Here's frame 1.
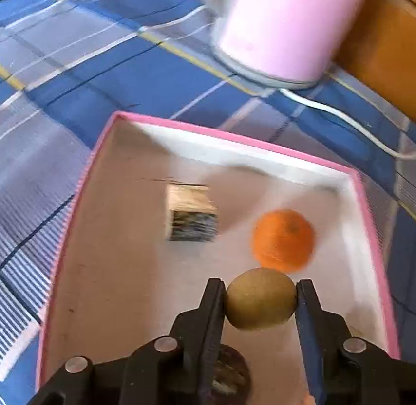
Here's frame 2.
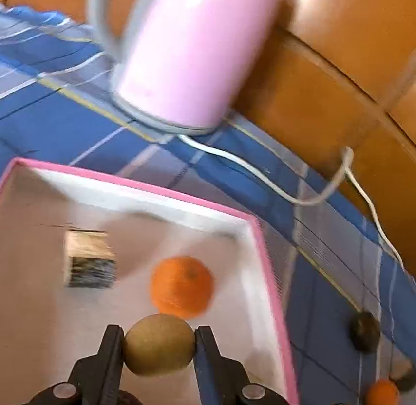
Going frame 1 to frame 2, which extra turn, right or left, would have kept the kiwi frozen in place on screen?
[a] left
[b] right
[a] left
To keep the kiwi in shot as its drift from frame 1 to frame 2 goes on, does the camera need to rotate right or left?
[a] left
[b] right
[a] left
